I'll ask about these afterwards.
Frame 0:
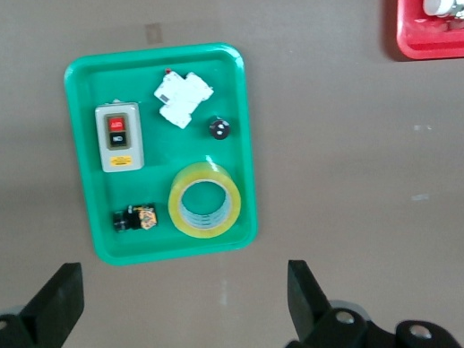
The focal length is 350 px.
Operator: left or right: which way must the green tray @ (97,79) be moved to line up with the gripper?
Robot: right
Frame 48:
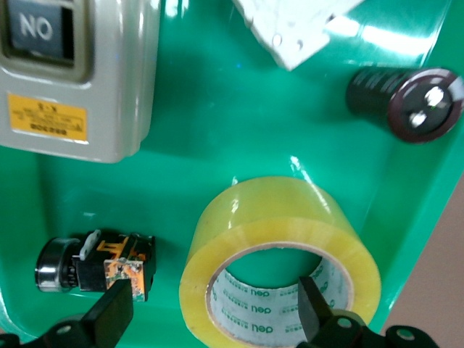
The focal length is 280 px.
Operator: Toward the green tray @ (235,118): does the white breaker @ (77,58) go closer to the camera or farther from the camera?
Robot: farther
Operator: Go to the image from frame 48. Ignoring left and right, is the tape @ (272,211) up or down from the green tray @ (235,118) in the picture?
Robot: down
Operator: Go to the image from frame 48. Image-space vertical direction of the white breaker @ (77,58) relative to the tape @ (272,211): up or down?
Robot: up
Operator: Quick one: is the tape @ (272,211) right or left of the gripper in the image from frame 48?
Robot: right
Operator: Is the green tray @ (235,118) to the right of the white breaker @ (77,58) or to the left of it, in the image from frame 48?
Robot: right
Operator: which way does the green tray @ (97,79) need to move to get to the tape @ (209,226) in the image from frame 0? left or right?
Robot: right
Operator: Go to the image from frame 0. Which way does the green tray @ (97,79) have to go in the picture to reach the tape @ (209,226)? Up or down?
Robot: down
